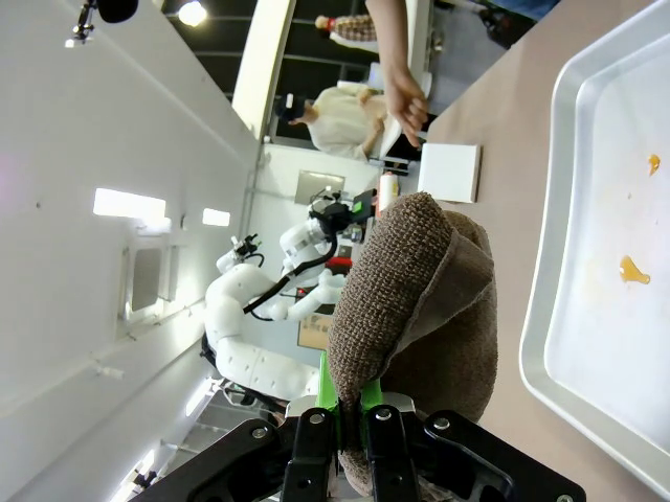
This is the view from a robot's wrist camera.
> Report the depth value at the cloth near (419, 304). Answer in cm.
11.9
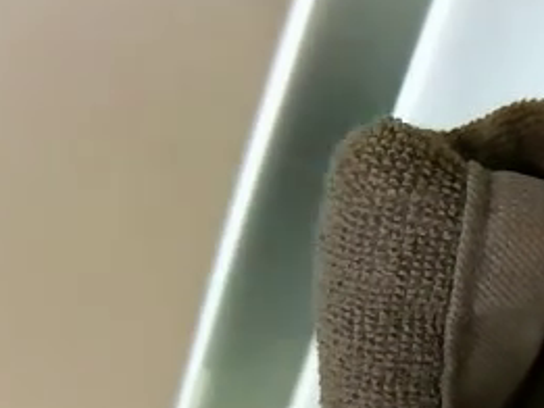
> Report the depth value at the point at (513, 163). Answer in cm.
12.0
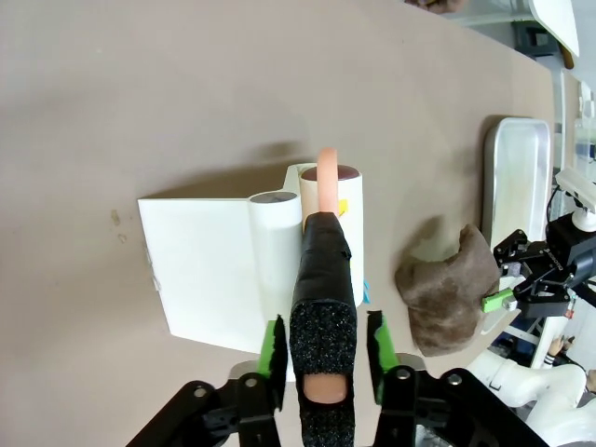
> Report the depth value at the white stand near (209, 270). Answer in cm.
19.6
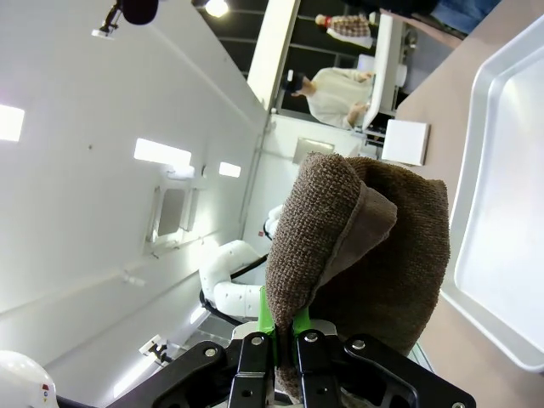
> Report the depth value at the point at (335, 20). Answer in cm.
357.0
